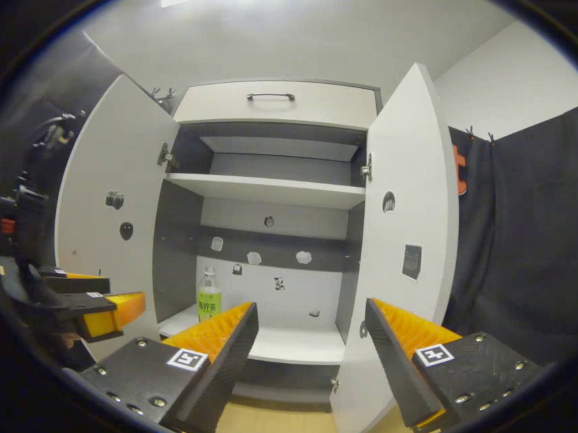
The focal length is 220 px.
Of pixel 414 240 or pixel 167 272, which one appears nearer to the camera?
pixel 414 240

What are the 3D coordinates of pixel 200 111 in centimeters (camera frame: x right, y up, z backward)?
(-22.9, 29.6, -45.4)

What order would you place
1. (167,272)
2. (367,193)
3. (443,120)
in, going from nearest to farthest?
(443,120), (367,193), (167,272)

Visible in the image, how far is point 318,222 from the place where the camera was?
70.9cm

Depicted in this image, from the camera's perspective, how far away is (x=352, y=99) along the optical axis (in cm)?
44.6

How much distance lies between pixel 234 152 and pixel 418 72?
2.082 feet

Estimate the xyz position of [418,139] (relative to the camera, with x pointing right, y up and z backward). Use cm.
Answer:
(15.4, 10.6, -21.0)

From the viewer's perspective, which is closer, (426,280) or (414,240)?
(426,280)

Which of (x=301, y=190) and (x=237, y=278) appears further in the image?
(x=237, y=278)

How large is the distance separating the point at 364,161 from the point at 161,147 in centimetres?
47.6

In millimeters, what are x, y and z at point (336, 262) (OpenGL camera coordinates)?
(159, -177, -696)

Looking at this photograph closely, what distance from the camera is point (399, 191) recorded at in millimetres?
264

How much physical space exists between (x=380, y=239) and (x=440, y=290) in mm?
175

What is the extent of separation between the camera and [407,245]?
226 mm

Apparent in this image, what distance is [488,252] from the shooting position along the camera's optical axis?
0.723 meters

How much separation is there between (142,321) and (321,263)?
0.574 metres

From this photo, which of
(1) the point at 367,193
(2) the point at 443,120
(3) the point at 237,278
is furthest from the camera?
(3) the point at 237,278

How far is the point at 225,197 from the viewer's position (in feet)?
2.221

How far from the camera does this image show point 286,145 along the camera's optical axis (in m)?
0.608

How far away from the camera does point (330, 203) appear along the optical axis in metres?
0.594

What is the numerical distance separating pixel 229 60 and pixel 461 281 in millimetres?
2723

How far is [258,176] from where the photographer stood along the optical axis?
72.5cm

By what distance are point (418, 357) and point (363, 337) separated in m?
0.318
